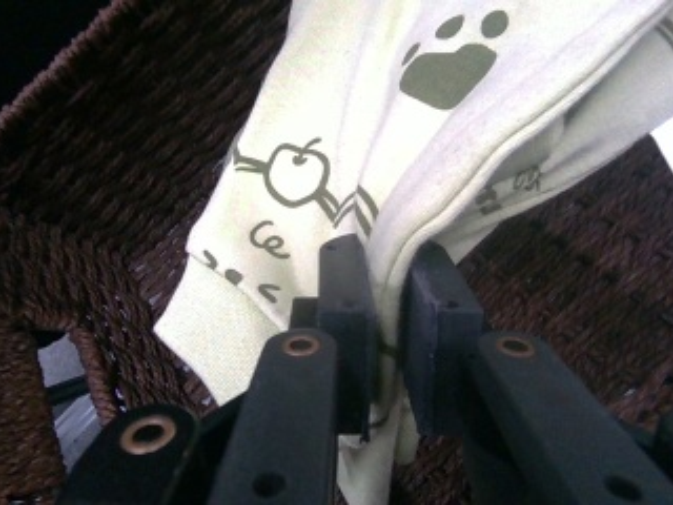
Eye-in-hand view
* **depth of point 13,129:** 21.9 cm
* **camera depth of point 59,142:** 23.5 cm
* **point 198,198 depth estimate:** 30.6 cm
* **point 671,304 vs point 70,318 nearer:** Point 671,304
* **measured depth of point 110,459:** 5.2 cm
